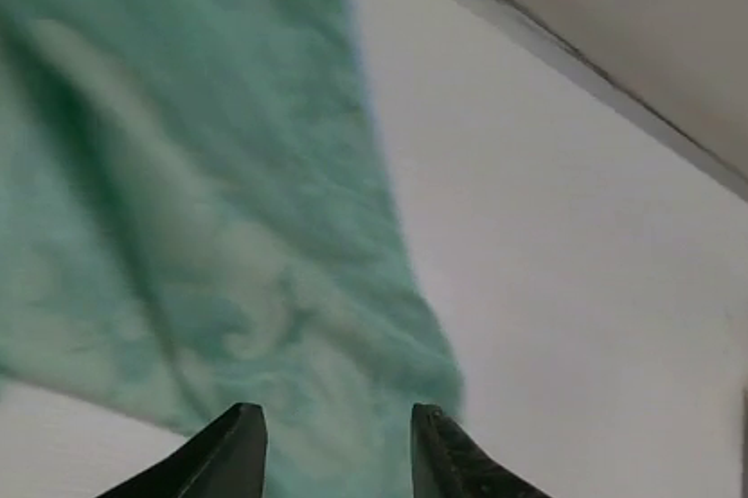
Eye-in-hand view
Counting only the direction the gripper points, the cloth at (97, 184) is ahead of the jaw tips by 18.5 centimeters.
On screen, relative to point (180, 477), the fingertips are higher.
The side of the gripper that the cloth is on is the left.
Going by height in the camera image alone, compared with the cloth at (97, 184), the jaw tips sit lower.
